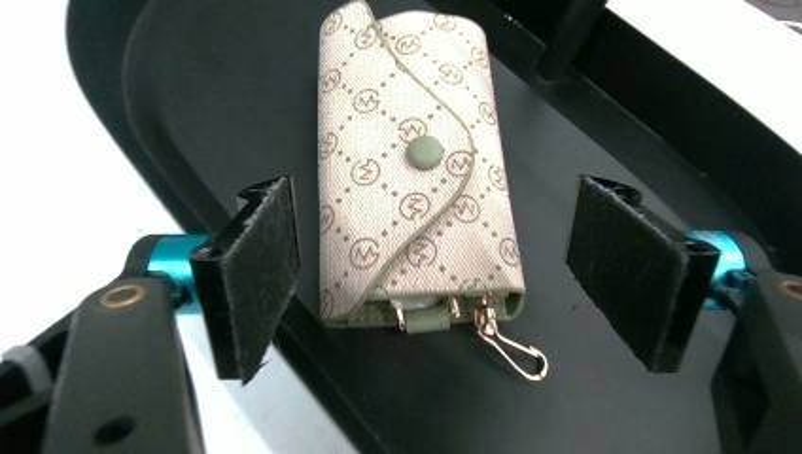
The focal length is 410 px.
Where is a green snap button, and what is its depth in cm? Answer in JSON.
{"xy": [424, 148], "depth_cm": 11.8}
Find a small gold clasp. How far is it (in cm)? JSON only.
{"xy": [485, 322], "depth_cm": 12.3}
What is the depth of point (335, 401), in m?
0.124
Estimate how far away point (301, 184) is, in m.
0.149
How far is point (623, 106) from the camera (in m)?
0.160
